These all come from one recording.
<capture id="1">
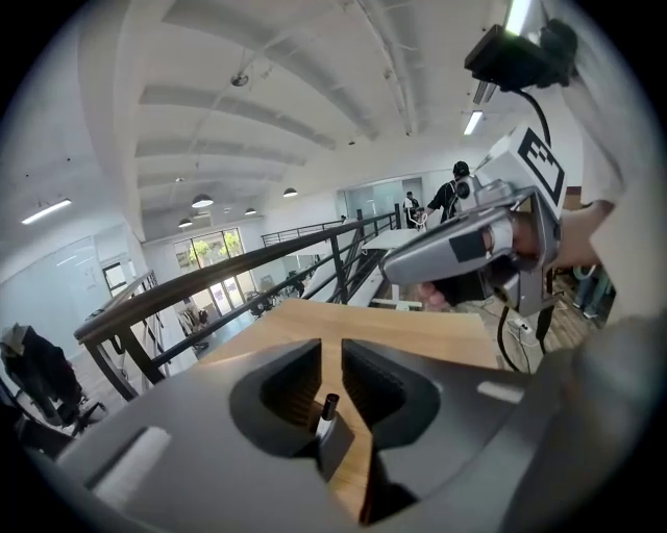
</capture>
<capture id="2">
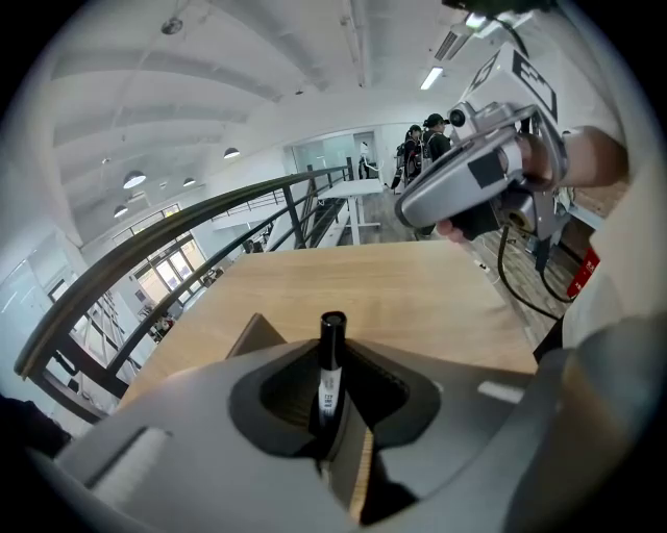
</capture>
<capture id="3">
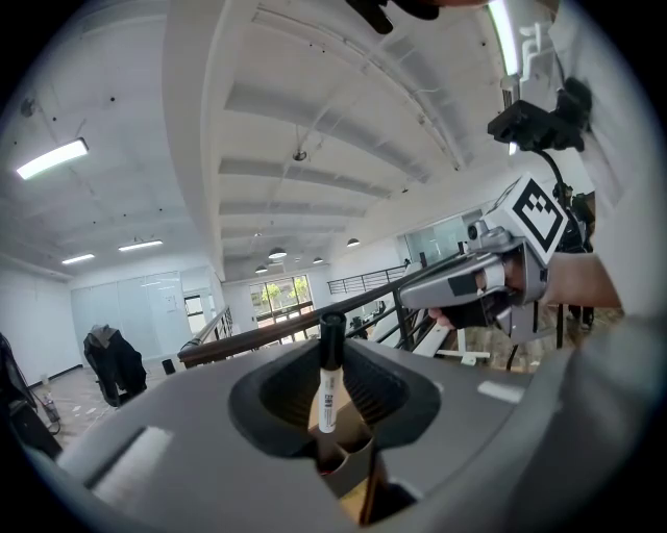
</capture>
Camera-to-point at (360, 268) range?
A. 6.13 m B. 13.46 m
A
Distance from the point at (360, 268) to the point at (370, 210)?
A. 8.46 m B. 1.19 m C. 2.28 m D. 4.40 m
C
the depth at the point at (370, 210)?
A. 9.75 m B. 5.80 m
B
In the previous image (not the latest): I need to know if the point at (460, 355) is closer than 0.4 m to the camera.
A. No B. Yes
B
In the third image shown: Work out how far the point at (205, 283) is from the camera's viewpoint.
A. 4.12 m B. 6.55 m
A
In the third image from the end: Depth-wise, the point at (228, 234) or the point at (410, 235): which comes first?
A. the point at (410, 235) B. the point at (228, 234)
A
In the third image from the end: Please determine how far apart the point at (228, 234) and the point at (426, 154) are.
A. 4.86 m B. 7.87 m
B
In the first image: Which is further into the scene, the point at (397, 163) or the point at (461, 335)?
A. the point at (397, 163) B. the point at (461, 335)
A
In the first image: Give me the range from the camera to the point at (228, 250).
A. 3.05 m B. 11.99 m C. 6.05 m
C
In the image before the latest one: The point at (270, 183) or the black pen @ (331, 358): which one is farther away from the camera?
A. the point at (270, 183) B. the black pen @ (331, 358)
A
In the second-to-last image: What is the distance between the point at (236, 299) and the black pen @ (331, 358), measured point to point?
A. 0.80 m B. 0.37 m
B
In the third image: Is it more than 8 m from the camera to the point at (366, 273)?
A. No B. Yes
A
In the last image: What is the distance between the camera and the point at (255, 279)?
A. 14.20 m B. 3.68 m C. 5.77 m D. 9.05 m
C
